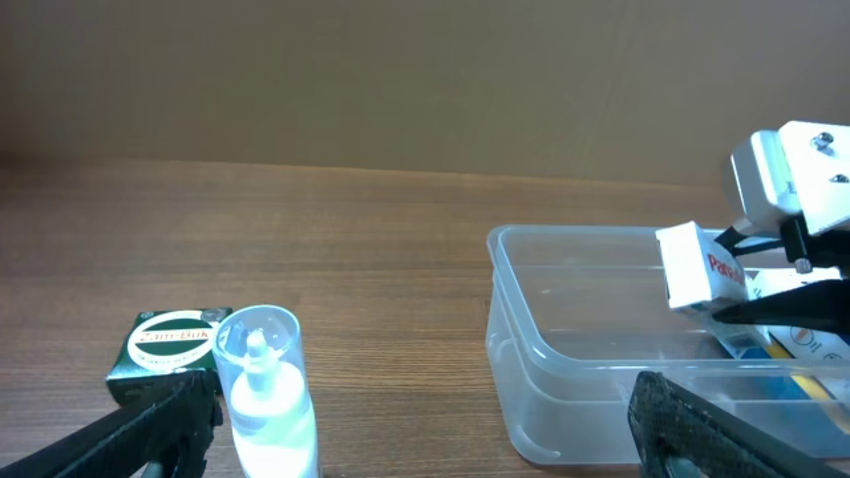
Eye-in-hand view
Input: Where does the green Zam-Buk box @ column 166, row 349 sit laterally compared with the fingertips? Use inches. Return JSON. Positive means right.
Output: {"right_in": -6.6}
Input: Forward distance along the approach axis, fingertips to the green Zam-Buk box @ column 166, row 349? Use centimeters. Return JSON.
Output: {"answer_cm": 14.8}
